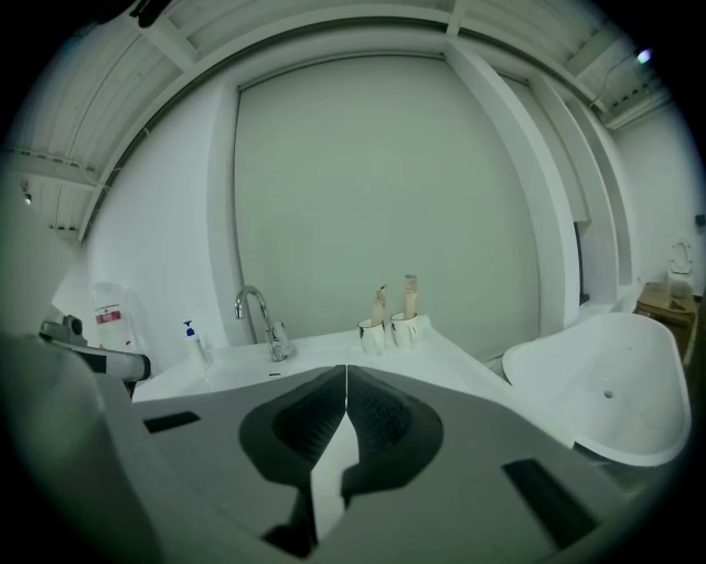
the spot at pixel <312, 199> depth estimate: 0.667 meters
the spot at pixel <278, 364> depth estimate: 0.481 meters
the cup at <404, 329> depth estimate: 0.442 meters
the spot at pixel <463, 321> depth estimate: 0.660 meters
